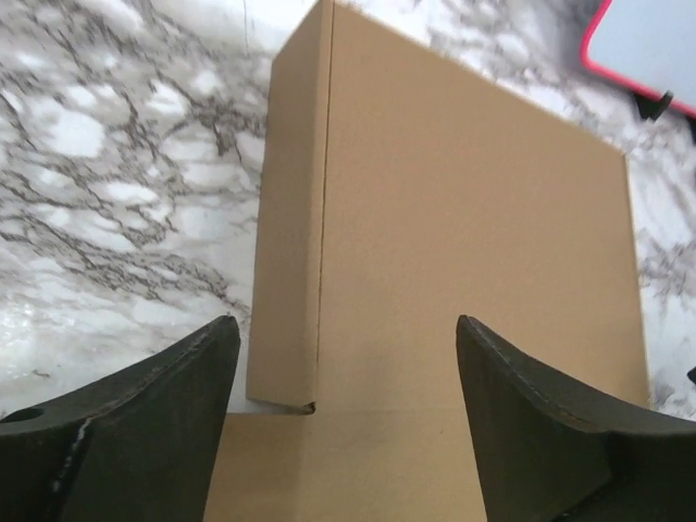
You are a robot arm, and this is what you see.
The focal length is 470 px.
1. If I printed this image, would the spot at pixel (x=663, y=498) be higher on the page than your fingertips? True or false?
false
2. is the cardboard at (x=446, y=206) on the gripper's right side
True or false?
true
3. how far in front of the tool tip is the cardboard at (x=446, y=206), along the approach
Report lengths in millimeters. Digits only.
90
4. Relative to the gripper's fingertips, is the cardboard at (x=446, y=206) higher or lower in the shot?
higher
